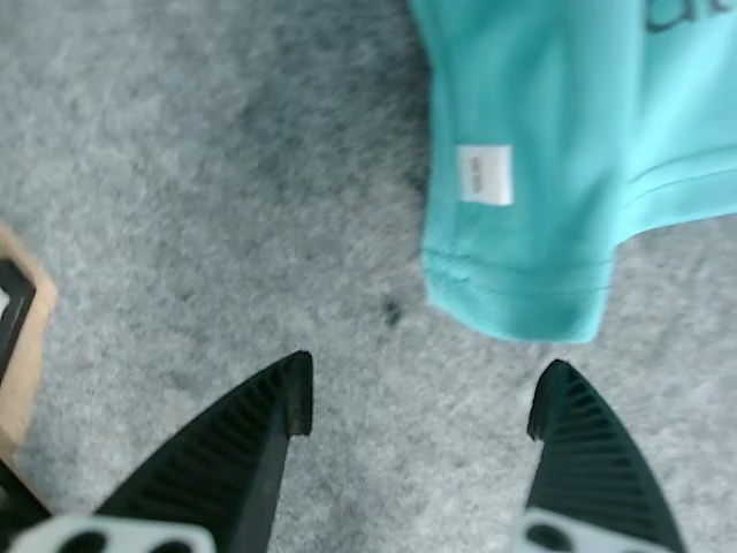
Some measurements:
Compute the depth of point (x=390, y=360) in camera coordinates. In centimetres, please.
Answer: 17.3 cm
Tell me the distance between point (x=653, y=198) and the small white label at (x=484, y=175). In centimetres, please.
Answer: 5.5 cm
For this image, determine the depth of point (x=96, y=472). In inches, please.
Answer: 7.2 in
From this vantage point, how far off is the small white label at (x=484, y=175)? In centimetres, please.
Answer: 15.5 cm
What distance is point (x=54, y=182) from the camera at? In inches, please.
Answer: 6.3 in
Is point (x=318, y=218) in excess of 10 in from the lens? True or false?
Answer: False
